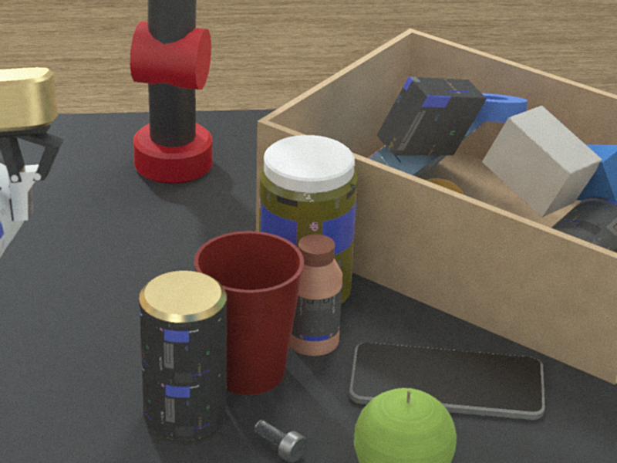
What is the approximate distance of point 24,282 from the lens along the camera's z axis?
1341 millimetres

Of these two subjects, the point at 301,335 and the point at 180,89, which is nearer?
the point at 301,335

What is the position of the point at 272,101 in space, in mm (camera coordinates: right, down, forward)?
(-72, -260, 2968)

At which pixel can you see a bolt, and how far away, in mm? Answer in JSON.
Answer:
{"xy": [284, 441], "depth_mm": 1138}

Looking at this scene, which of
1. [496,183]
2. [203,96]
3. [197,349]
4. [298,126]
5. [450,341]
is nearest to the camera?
[197,349]

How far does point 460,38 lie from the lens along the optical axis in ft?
10.637

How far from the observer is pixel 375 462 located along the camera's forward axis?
109.5 cm

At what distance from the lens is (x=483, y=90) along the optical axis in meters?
1.511

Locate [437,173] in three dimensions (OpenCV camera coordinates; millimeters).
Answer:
(133, -60, 1524)

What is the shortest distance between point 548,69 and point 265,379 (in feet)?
6.722

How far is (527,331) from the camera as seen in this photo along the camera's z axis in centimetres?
127.6

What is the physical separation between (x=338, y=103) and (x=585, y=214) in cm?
28.3

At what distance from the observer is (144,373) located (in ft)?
3.765

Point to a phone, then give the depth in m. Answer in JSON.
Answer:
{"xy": [452, 379], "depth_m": 1.229}

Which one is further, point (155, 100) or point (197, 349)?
point (155, 100)

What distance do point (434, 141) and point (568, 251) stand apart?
212mm

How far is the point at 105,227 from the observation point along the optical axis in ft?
4.669

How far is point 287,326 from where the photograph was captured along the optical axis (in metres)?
1.191

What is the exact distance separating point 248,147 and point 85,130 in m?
0.177
